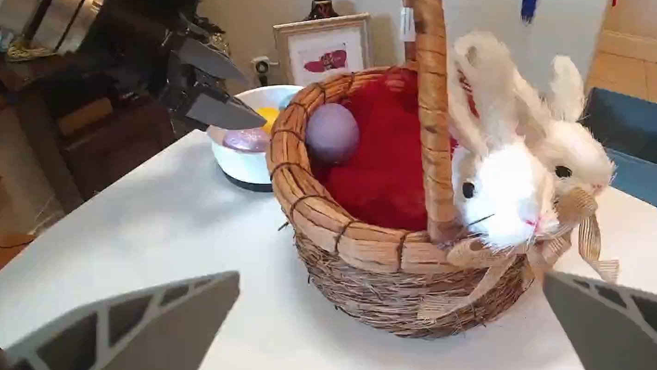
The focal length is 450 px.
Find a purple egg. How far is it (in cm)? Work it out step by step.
Pixel: (331, 130)
Edge pixels: (332, 103), (332, 164)
Size in pixels = 164 - 103 = 61 px
True size ≈ 4.8 cm
Depth = focal length · true size / size in pixels = 450 · 4.8 / 61 = 35.4 cm
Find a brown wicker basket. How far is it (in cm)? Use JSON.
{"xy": [389, 277], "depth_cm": 27.5}
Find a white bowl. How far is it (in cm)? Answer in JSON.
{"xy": [245, 168], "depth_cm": 44.0}
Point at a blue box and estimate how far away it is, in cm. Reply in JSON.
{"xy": [641, 133], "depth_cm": 155.6}
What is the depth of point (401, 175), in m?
0.349
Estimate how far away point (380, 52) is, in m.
1.645
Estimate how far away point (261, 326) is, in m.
0.340
